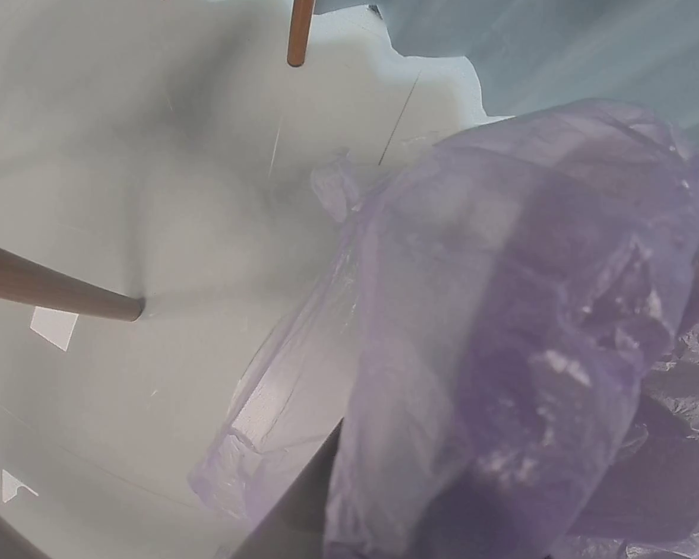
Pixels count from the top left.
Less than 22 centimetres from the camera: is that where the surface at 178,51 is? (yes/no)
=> no
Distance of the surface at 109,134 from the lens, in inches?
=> roughly 13.7 inches
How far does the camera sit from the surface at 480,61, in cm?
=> roughly 45.6 centimetres
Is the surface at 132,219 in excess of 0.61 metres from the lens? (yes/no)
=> no
